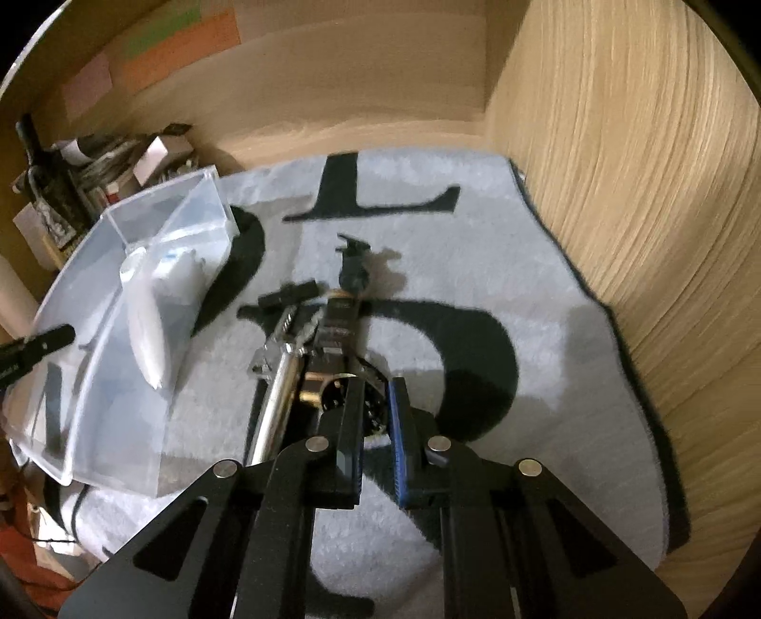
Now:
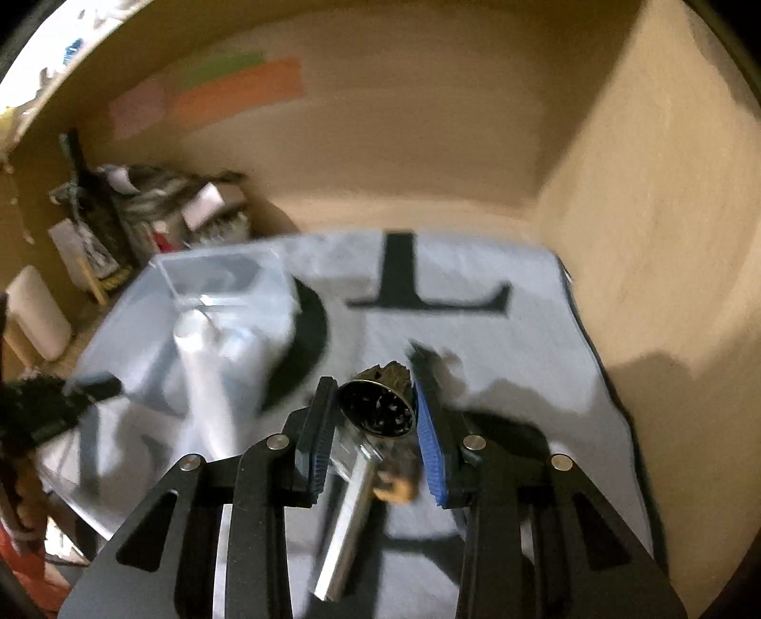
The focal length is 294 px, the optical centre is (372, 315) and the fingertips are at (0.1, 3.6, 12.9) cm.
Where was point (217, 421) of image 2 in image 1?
[152, 343]
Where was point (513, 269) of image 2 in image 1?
[462, 172]
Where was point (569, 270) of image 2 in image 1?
[522, 171]
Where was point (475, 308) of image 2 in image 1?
[419, 208]
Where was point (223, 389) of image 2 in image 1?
[159, 312]
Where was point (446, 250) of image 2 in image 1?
[390, 161]
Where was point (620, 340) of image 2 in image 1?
[580, 227]
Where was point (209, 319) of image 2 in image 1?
[149, 252]
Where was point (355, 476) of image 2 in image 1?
[278, 375]
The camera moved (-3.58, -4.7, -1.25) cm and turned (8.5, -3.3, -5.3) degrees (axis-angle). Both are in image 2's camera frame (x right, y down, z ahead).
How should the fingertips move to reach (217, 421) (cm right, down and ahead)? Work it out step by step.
Match in image 1: (152, 343)
Lens distortion: too large to triangulate
Depth by eye: about 17.6 cm
Right of the camera: about -10.9 cm
Down from the camera: about 7.4 cm
From the fingertips = (right, down, depth) - fingertips = (-10.9, 7.4, 17.6) - (0.1, 3.6, 12.9) = (-11.0, 3.8, 4.7) cm
Would the fingertips close on that exact spot? no
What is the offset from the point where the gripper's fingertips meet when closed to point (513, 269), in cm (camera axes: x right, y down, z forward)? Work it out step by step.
Match in image 1: (462, 172)
Lens distortion: too large to triangulate
Depth by eye: about 29.7 cm
Right of the camera: about 15.7 cm
Down from the camera: about -5.2 cm
From the fingertips = (right, down, depth) - fingertips = (15.7, -5.2, 29.7) - (0.1, 3.6, 12.9) = (15.6, -8.8, 16.8) cm
Would the fingertips close on that exact spot? no
